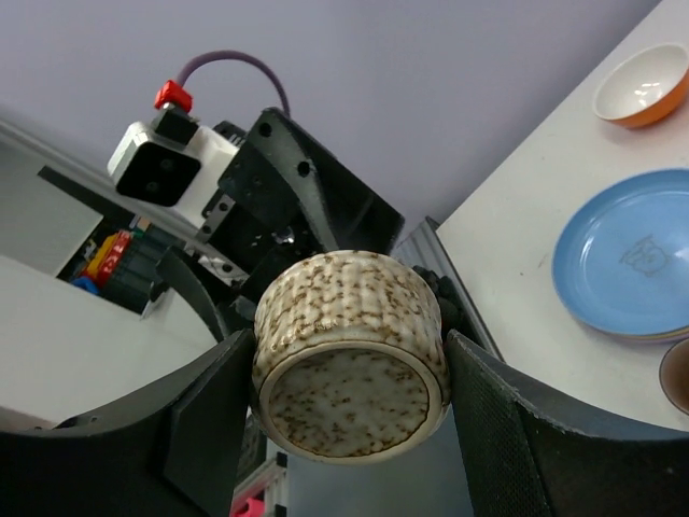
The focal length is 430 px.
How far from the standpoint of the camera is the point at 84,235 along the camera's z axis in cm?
285.1

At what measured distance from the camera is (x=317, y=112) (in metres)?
0.75

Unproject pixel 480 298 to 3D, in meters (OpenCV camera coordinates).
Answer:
(0.201, 0.053, 0.667)

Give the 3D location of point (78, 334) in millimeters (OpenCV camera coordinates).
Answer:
(-1608, 405, 2449)

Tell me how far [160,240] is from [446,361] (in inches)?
125.16

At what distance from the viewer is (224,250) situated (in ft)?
0.91

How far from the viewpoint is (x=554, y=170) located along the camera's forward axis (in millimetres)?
672

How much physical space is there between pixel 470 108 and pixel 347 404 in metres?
0.76

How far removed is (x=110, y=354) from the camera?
2.48 metres

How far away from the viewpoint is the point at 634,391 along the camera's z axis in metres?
0.43

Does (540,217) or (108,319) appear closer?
(540,217)

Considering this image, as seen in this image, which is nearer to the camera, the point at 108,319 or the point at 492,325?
the point at 492,325

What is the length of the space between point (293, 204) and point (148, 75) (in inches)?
23.66

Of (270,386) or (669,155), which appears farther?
(669,155)

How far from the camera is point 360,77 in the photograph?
0.73 metres

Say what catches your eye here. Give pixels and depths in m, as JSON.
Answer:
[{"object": "cup", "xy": [350, 318], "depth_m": 0.120}]

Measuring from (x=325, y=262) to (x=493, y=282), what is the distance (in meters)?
0.57

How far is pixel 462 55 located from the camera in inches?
28.45
